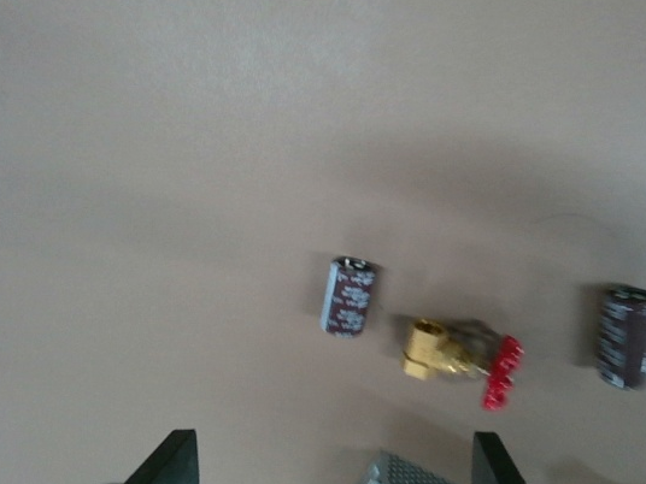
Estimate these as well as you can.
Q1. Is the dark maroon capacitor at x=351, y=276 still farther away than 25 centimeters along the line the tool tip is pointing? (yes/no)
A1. no

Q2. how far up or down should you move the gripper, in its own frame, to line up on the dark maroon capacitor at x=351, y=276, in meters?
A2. up by 0.053 meters

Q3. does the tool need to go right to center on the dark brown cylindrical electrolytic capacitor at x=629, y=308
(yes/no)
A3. yes

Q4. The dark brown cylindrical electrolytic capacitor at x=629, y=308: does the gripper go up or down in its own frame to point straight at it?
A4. up

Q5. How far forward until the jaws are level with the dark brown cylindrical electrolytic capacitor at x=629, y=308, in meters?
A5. around 0.127 meters

